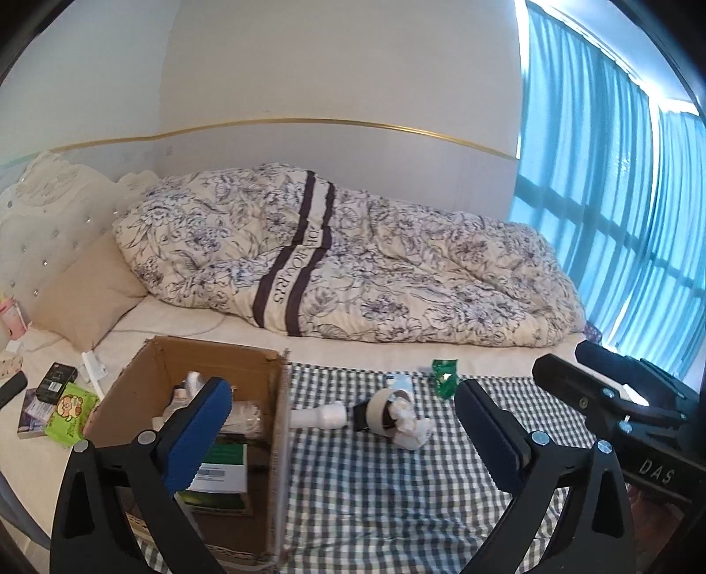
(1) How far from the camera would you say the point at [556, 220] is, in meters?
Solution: 1.215 meters
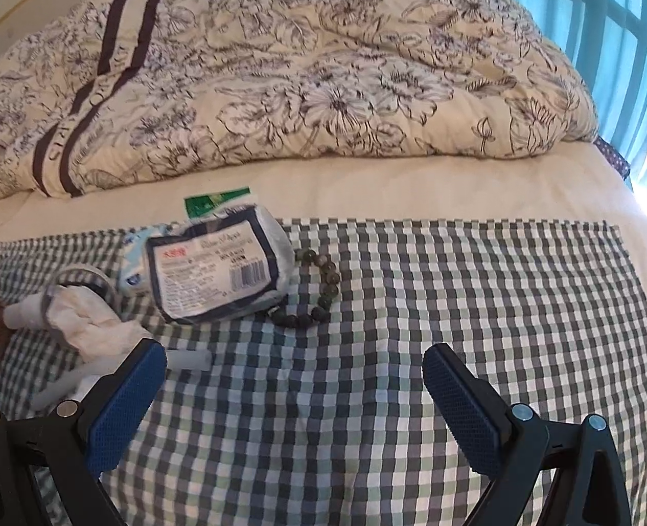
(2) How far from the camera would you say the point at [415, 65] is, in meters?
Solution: 0.381 meters
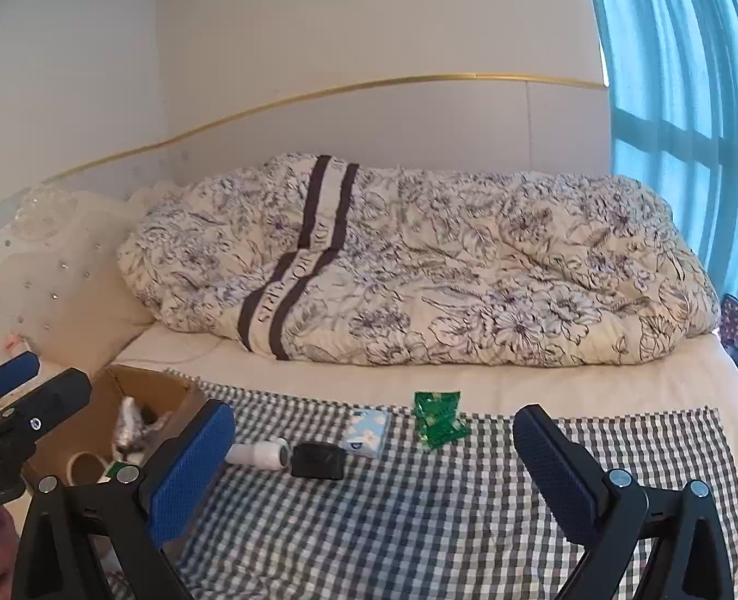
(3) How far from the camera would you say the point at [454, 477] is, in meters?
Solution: 0.374 meters
